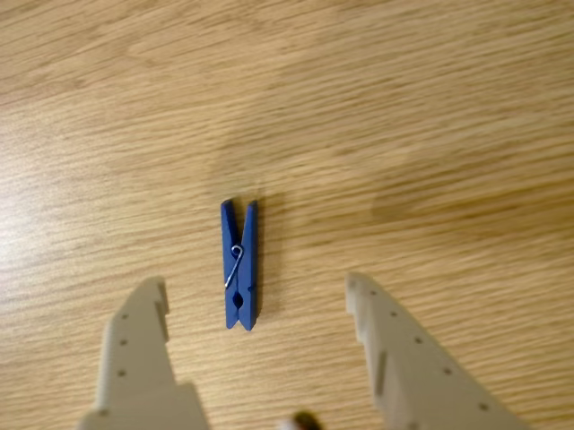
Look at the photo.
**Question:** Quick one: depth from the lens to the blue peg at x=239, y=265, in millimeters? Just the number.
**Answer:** 150

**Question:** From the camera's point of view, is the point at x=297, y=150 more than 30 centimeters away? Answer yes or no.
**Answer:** no

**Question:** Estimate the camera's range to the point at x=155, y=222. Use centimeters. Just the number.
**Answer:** 15.9

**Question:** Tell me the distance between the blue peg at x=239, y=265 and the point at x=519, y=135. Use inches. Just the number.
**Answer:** 4.6

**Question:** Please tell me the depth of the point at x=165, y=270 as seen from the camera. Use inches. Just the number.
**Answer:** 6.4

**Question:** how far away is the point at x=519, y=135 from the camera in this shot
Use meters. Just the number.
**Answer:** 0.129

